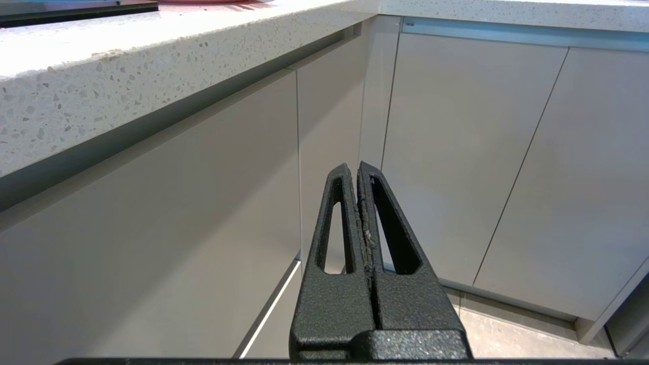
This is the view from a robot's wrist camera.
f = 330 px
(1) Which is more close to camera, the spot at pixel column 558, row 322 or the spot at pixel column 477, row 206?
Solution: spot at pixel column 477, row 206
(2) Report the depth value at the spot at pixel column 422, row 146. I need it in cm. Round it.
Solution: 80
(3) Checking: how far is the spot at pixel column 466, row 205 from my camera right now, in cm? Round it.
Solution: 84
